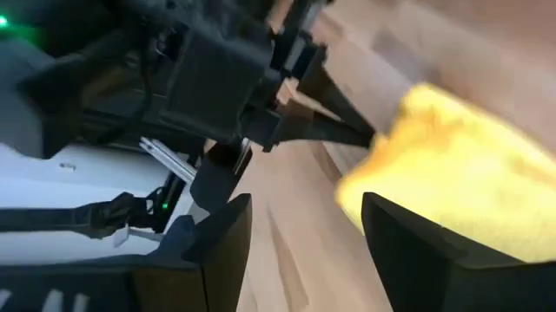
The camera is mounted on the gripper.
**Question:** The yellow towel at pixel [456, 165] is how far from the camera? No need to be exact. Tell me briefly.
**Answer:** Somewhere near 6 in.

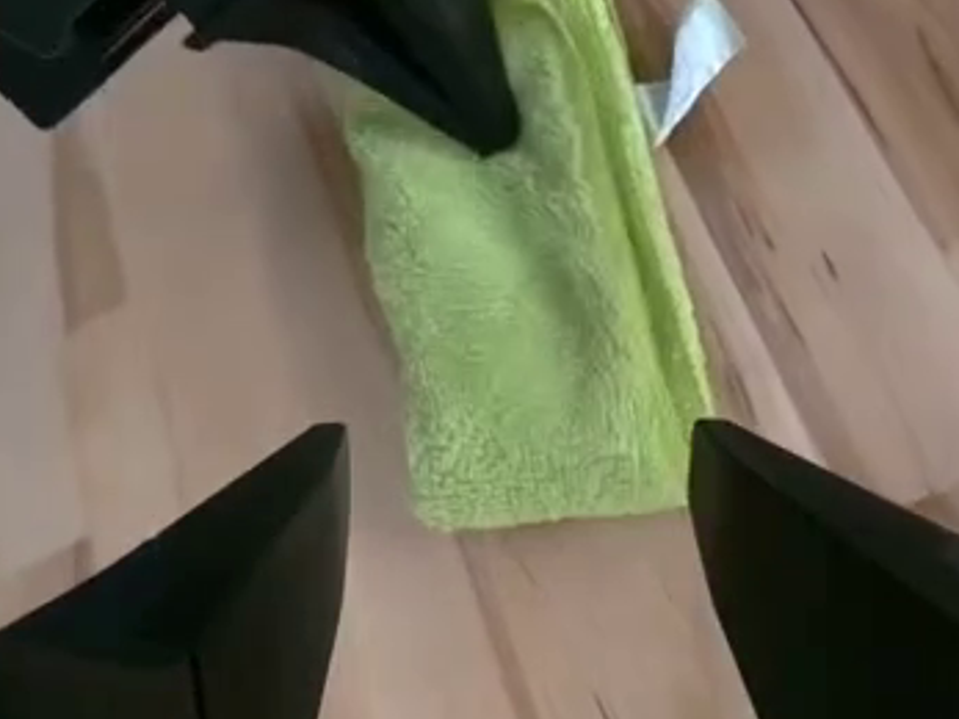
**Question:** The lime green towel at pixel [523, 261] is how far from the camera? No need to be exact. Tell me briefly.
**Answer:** Somewhere near 9 in.

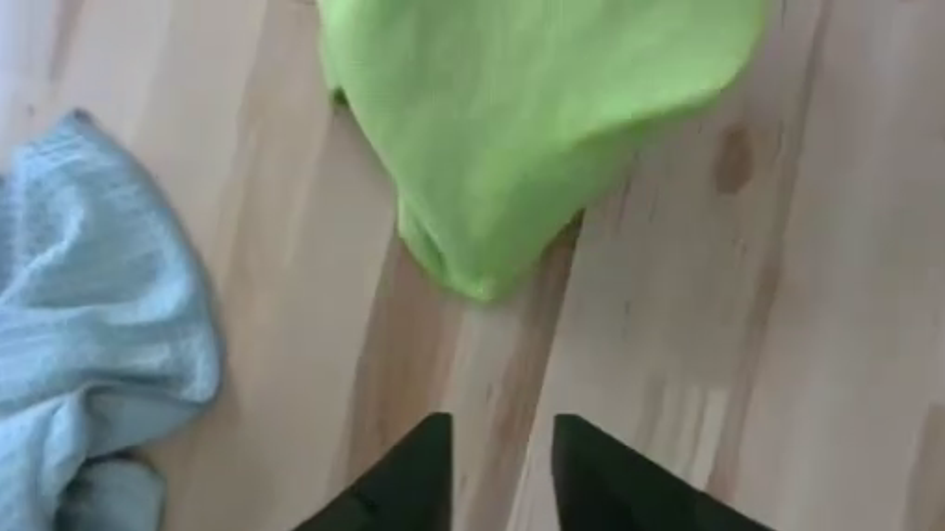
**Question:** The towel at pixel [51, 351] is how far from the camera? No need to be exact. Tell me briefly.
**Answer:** Somewhere near 10 in.

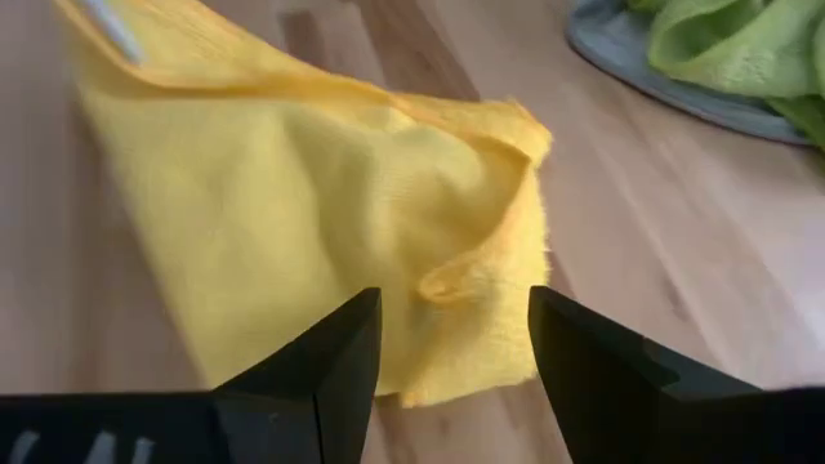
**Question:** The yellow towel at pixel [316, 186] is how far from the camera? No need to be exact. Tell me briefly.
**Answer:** Somewhere near 7 in.

